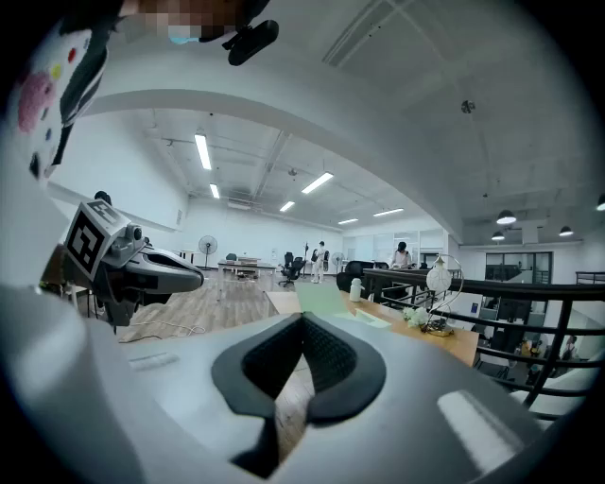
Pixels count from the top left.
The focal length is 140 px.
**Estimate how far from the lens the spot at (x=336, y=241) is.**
approximately 6530 millimetres

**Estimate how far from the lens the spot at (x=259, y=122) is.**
approximately 1010 millimetres

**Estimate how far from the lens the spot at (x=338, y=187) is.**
approximately 4671 millimetres

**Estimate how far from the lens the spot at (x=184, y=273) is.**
approximately 154 millimetres

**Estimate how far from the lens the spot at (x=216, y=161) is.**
approximately 3386 millimetres

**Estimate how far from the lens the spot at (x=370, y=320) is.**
approximately 638 millimetres

